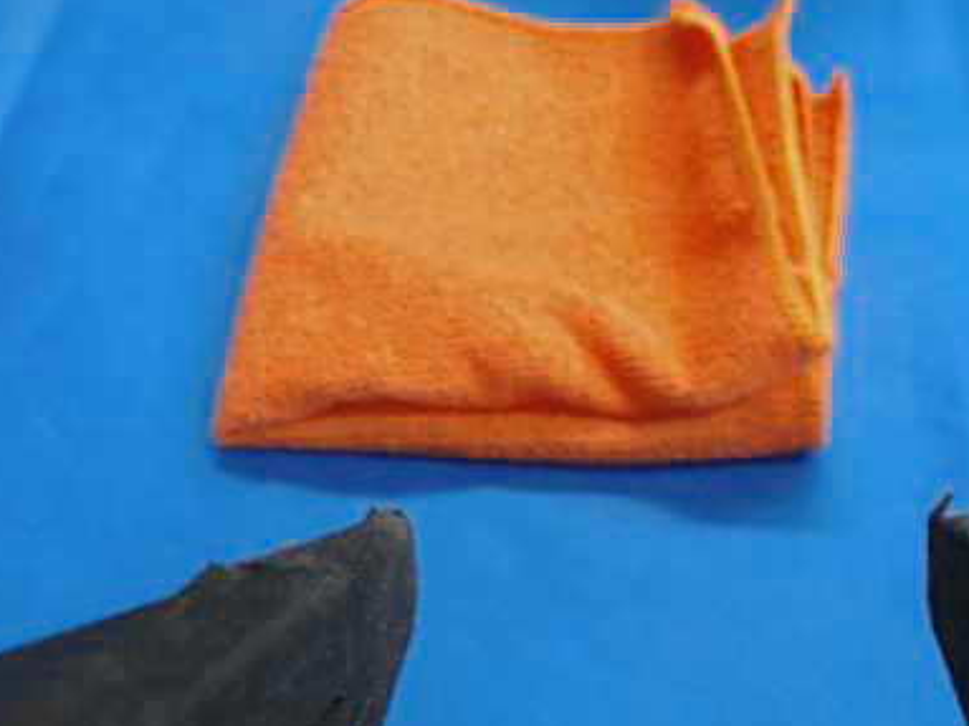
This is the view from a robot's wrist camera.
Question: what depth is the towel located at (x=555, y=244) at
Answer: Measured from the camera, the towel located at (x=555, y=244) is 41.2 centimetres away.

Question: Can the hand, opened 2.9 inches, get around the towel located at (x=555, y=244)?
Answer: no

